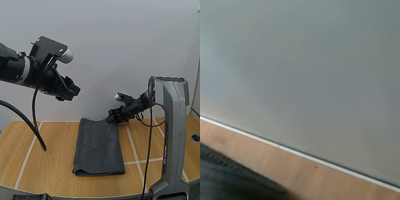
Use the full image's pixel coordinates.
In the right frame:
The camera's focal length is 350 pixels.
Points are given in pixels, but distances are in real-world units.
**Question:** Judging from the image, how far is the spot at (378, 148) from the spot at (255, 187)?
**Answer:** 4.4 centimetres

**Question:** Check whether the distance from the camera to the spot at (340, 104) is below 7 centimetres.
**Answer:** No

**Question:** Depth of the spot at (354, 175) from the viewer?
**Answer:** 12.5 centimetres

